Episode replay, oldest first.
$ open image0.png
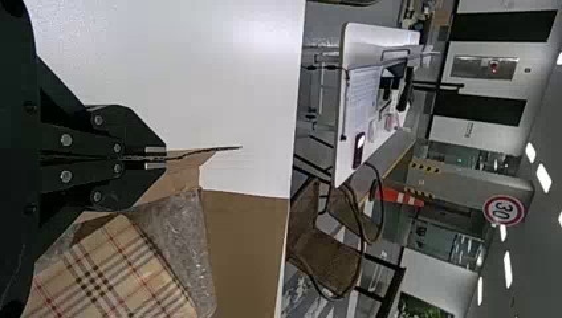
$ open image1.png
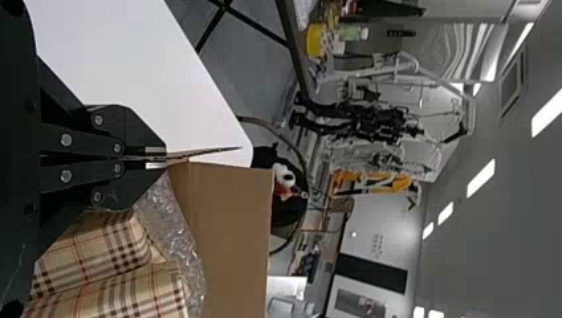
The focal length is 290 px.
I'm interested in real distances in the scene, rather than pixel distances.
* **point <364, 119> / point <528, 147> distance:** 2.42 m
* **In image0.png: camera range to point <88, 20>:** 0.23 m
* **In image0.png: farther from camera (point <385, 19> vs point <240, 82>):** point <385, 19>
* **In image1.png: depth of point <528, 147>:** 3.56 m
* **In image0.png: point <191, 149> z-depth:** 0.35 m
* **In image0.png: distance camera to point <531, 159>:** 6.97 m
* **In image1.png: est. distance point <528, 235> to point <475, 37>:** 2.61 m
